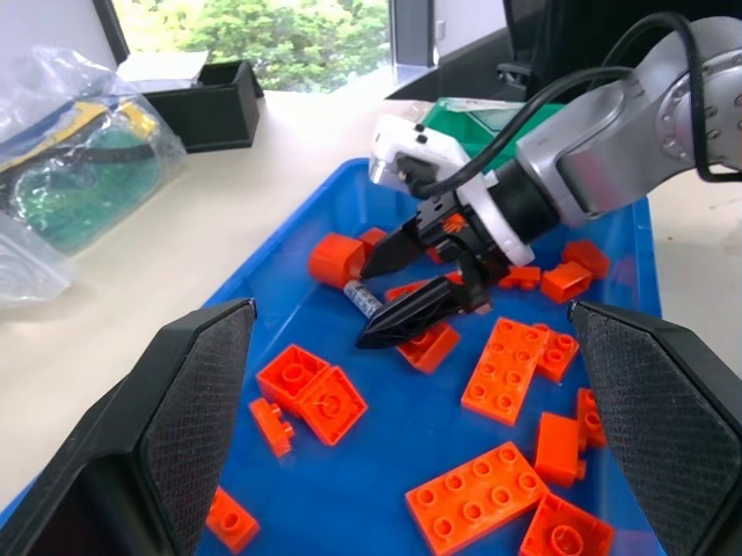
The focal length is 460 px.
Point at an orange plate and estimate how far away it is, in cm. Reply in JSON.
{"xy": [459, 506], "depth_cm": 20.2}
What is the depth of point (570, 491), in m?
0.208
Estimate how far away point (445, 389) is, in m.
0.261
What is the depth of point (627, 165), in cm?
21.6
